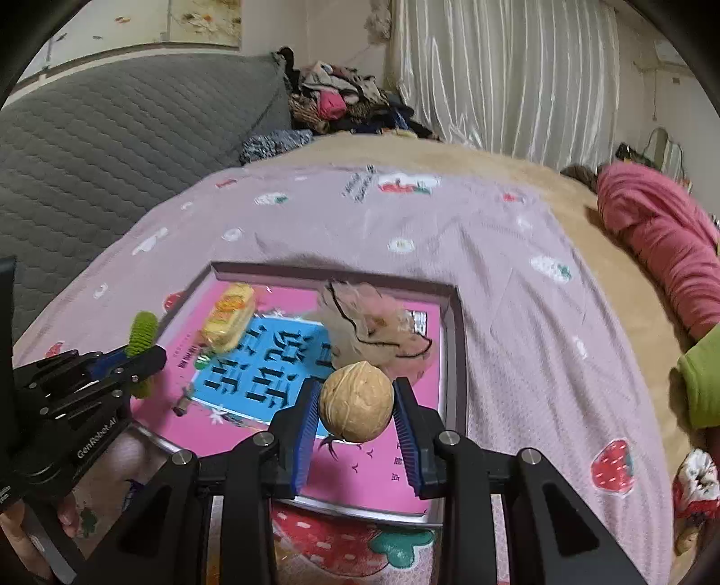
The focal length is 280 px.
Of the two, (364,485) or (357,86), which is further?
(357,86)

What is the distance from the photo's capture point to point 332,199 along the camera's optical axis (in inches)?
19.66

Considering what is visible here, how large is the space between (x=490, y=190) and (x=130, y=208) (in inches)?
37.88

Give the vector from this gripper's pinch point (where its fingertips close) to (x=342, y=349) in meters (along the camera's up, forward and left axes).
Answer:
(0.011, 0.069, 0.012)

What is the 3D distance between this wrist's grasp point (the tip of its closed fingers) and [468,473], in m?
0.077

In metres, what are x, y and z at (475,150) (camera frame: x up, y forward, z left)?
(0.788, 1.066, -0.566)

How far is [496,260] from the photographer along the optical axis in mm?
344

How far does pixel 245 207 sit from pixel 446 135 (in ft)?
6.502

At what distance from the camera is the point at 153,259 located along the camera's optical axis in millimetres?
382

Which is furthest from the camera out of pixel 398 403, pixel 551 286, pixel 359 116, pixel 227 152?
pixel 359 116

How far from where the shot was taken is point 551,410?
194 mm

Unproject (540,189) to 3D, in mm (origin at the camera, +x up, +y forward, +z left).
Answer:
(411, 691, -599)

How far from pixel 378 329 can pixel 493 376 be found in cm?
11.8

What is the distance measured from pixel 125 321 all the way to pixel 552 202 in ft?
3.285

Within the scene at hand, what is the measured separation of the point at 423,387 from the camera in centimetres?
22.4

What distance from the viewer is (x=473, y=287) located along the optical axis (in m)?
0.308

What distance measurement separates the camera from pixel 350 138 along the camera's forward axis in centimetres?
118.6

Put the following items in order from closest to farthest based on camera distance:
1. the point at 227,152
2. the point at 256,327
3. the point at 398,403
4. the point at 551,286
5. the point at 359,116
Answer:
the point at 398,403 → the point at 256,327 → the point at 551,286 → the point at 227,152 → the point at 359,116

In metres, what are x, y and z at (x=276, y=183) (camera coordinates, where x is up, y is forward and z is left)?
(0.315, 0.591, 0.195)

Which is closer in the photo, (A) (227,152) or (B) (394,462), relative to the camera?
(B) (394,462)

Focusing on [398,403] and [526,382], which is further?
[526,382]

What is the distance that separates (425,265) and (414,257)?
0.020 m

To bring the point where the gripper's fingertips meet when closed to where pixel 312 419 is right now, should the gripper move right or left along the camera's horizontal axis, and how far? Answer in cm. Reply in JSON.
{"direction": "left", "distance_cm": 1.8}

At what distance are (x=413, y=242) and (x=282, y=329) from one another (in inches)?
8.58

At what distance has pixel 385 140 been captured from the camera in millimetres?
1126

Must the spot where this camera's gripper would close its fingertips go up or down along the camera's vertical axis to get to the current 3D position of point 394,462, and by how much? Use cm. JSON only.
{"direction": "down", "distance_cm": 7.1}

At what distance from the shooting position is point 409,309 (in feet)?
0.949
